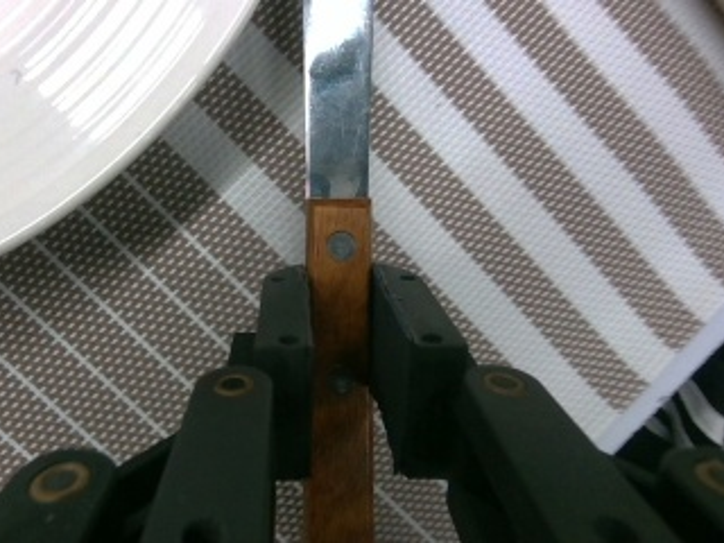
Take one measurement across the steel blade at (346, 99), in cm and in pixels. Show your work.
True size ≈ 1.2 cm
Edges: (306, 99), (369, 99)
Size in pixels = 369 − 306 = 63 px
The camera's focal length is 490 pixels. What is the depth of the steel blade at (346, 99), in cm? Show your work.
Depth = focal length × true size ÷ size in pixels = 490 × 1.2 ÷ 63 = 9.3 cm
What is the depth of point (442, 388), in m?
0.073
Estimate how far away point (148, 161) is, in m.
0.116
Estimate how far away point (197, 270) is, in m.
0.120
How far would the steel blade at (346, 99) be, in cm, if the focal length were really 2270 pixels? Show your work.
Depth = focal length × true size ÷ size in pixels = 2270 × 1.2 ÷ 63 = 43.2 cm
